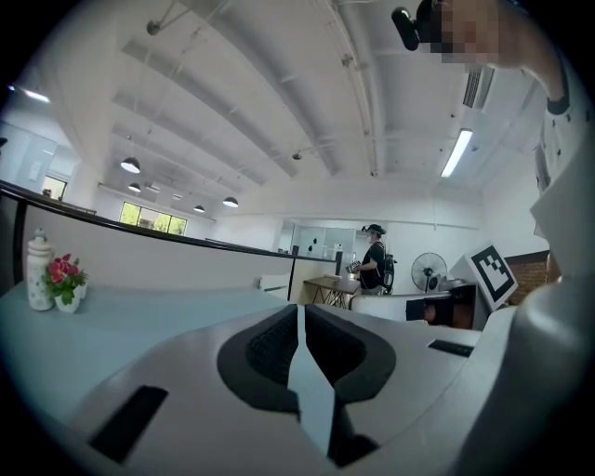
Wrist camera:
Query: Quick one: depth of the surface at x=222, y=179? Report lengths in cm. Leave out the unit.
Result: 495.6
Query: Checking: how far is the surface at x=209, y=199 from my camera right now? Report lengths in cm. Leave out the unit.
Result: 606.3
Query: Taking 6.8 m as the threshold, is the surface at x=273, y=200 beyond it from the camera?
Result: no
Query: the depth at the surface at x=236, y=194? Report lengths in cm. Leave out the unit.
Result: 588.6
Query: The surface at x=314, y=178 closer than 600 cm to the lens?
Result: yes
